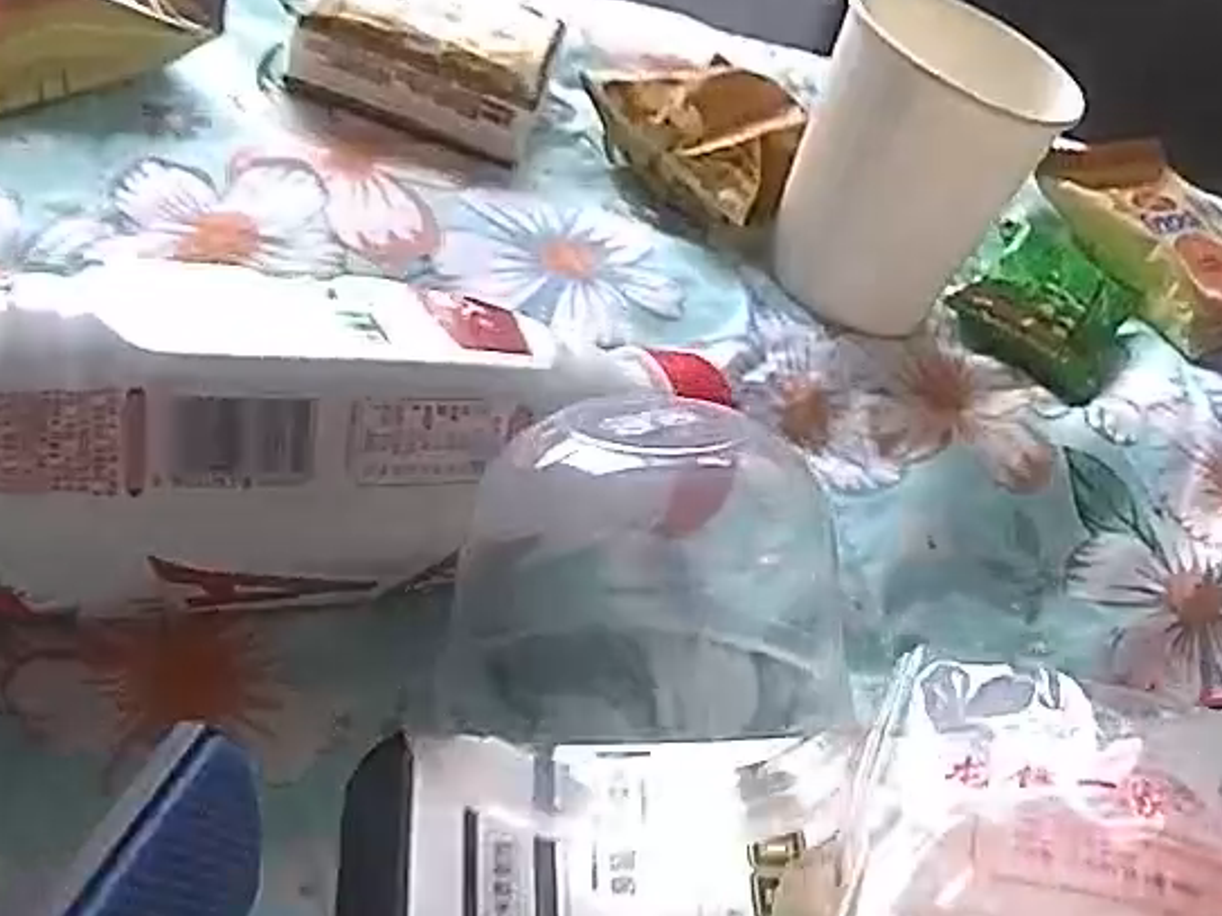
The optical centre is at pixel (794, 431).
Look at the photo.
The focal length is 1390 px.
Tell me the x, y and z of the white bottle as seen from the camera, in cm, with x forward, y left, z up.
(21.0, 11.8, -1.3)
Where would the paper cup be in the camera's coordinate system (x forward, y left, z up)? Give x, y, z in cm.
(36.4, -3.2, 6.3)
